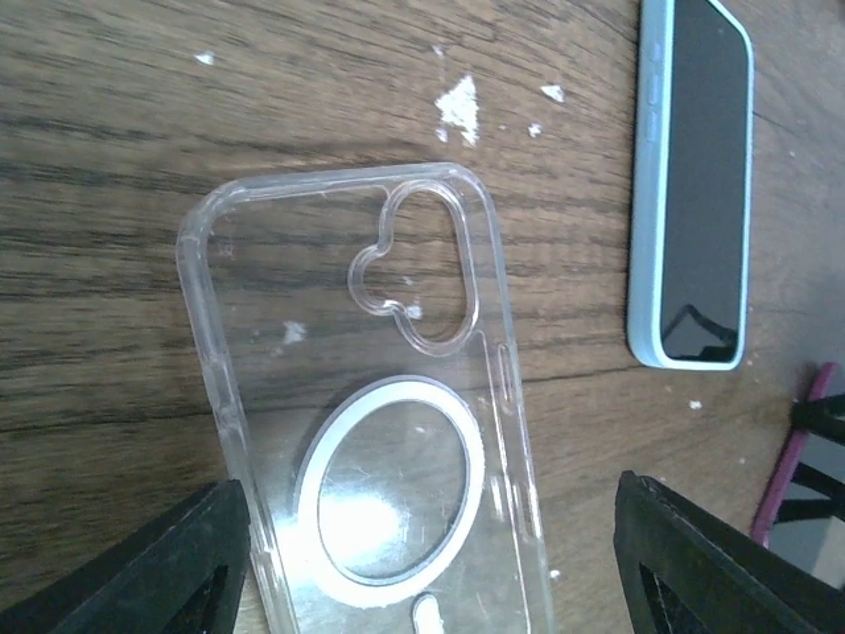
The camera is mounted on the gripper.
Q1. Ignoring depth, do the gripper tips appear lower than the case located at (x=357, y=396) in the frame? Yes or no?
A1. yes

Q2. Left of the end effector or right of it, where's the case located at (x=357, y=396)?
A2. left

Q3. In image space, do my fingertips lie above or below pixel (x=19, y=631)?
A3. above

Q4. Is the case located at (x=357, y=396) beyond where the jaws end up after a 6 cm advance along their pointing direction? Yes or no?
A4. no

